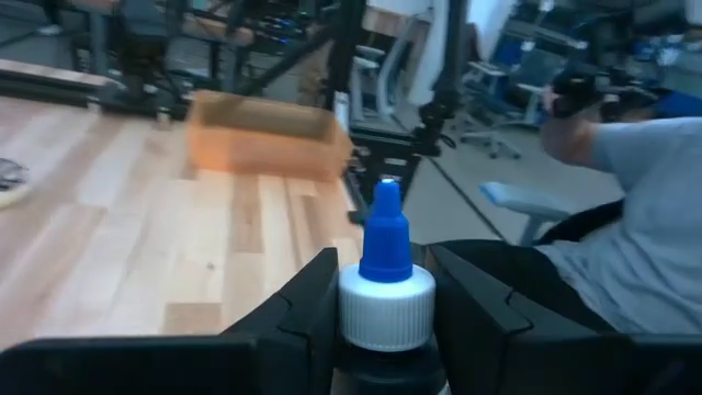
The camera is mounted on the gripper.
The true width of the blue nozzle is 0.011 m.
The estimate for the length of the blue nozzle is 0.026 m.
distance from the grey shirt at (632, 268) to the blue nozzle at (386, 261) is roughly 0.826 m
